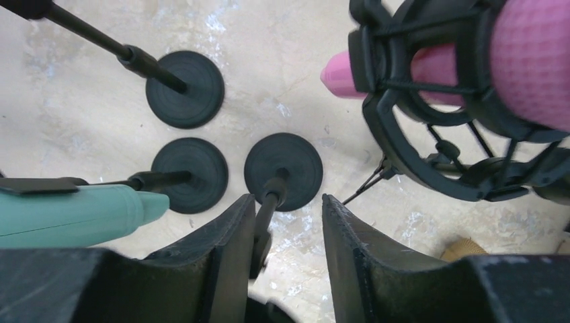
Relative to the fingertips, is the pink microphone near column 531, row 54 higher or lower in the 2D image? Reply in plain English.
The pink microphone near column 531, row 54 is higher in the 2D image.
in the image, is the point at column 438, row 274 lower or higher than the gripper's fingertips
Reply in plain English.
In the image, the point at column 438, row 274 appears lower than the gripper's fingertips.
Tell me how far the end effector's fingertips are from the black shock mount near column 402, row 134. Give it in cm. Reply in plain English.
The distance from the fingertips to the black shock mount near column 402, row 134 is 8.1 centimetres.
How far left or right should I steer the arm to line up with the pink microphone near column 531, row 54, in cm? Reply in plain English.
The off-center distance of the pink microphone near column 531, row 54 from the gripper centerline is 5.2 centimetres right.
